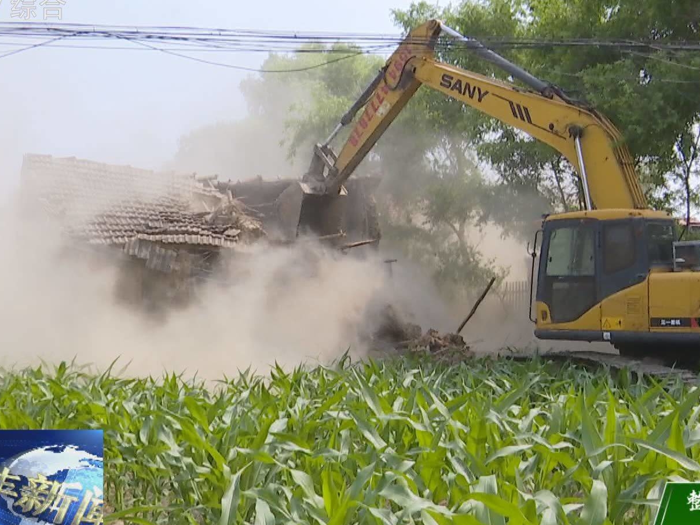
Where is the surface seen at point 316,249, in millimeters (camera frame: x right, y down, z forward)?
(-492, -201, 12317)

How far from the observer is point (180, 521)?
3.58 m

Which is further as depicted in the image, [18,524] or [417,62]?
[417,62]

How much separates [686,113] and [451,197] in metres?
11.3

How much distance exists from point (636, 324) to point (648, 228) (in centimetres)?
92

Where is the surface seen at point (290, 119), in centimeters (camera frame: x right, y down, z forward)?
(-210, -515, 2938)

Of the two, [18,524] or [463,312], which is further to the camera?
[463,312]

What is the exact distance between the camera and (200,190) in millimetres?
12670

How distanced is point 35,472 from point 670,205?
14.7 meters

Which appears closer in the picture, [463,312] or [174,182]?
[174,182]

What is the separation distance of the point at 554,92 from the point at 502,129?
9379 millimetres

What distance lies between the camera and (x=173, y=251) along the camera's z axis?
36.1 feet

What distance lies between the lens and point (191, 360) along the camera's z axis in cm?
1079

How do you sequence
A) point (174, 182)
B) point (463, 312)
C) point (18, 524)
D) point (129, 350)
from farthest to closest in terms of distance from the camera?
point (463, 312), point (174, 182), point (129, 350), point (18, 524)

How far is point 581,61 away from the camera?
13.0m

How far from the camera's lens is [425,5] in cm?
2321

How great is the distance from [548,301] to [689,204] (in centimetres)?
827

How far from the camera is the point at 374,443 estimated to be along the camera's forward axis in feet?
12.0

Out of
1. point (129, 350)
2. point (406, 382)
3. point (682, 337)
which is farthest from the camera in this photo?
point (129, 350)

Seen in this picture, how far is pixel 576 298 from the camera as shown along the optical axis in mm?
7851

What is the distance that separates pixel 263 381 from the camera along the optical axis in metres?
7.59

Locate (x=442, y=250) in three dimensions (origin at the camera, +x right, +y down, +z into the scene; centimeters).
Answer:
(274, -34, 2372)

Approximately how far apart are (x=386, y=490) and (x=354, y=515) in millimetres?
142
